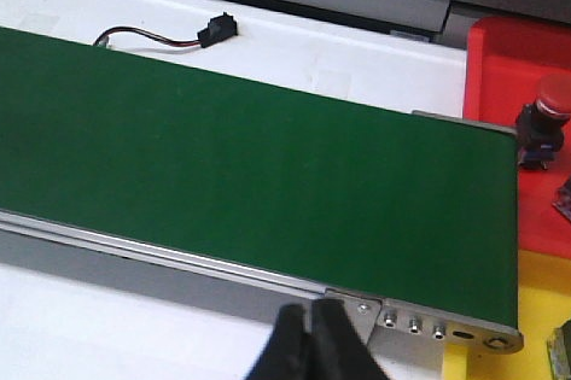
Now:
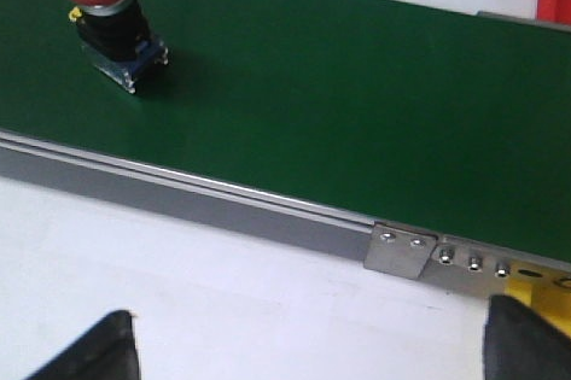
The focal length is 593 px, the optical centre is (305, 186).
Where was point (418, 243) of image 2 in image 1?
[364, 308]
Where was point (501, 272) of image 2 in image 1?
[438, 333]
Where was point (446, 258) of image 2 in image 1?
[389, 321]
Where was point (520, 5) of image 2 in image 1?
[449, 106]
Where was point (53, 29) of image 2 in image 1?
[34, 117]
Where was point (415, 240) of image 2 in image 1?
[362, 305]
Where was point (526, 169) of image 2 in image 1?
[457, 243]
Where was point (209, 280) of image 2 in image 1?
[168, 351]
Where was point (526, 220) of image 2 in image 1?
[458, 287]
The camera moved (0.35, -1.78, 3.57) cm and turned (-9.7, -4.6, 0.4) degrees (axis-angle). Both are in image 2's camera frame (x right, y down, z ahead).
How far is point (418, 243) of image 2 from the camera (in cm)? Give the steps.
In image 1: (364, 308)
Lens distortion: small
Corrected for the turn = (364, 308) rotated by (9.7, 4.6, -0.4) degrees = (411, 206)
Shift in y = 206 − 243 = -37 px
Pixels from centre = 206 − 186 = 20 px
Depth = (focal length × move down − pixels from centre × move ahead) / shift = (593 × (-1.78) − 20 × 3.57) / (-37) = (-1055.54 − 71.4) / (-37) = -1126.94 / (-37) = 30.5 cm
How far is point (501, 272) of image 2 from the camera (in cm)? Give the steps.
In image 1: (438, 333)
Lens distortion: small
Corrected for the turn = (438, 333) rotated by (9.7, 4.6, -0.4) degrees = (485, 231)
Shift in y = 231 − 272 = -41 px
Pixels from centre = 231 − 186 = 45 px
Depth = (focal length × move down − pixels from centre × move ahead) / shift = (593 × (-1.78) − 45 × 3.57) / (-41) = (-1055.54 − 160.65) / (-41) = -1216.19 / (-41) = 29.7 cm
